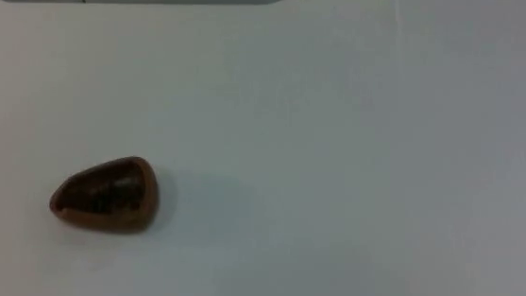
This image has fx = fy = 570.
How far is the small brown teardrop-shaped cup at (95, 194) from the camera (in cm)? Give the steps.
Physical size ≈ 9.2 cm
Endpoints: (53, 194), (157, 194)
Size in pixels = 157 - 53 = 104 px
Distance from the camera = focal length · physical size / size in pixels = 570 · 9.2 / 104 = 50.4 cm
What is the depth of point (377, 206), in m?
0.497
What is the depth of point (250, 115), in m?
0.579
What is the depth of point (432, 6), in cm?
66.3
